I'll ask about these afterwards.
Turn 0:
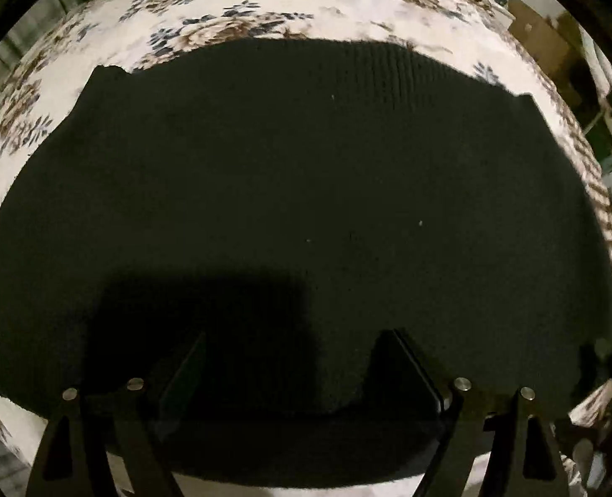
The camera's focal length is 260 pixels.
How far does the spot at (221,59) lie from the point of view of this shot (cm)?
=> about 18.5cm
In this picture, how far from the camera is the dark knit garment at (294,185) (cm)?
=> about 15.3cm
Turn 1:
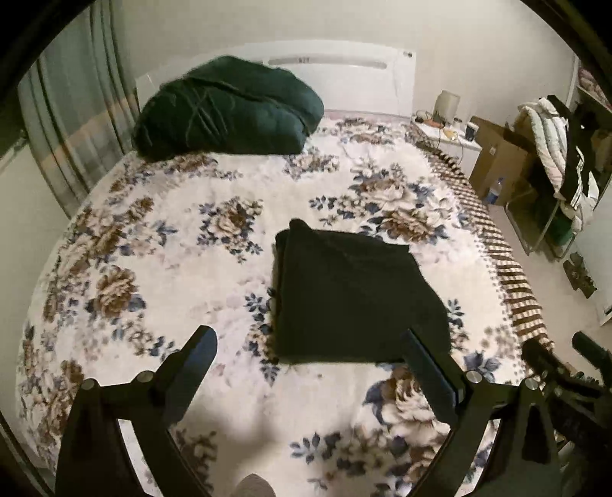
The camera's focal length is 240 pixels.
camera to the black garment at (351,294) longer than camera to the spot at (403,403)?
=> yes
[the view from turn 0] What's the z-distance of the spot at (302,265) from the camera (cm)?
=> about 14.0cm
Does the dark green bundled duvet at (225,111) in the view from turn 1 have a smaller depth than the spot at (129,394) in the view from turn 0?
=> no
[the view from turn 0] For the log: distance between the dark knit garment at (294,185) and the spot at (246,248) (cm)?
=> about 4.9cm
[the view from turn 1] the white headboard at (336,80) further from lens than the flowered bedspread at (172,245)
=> yes
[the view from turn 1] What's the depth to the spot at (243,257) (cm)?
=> about 52.5cm
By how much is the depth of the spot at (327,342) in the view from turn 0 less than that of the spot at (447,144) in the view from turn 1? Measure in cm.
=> 93.5cm
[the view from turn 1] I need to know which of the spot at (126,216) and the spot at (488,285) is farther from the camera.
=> the spot at (126,216)
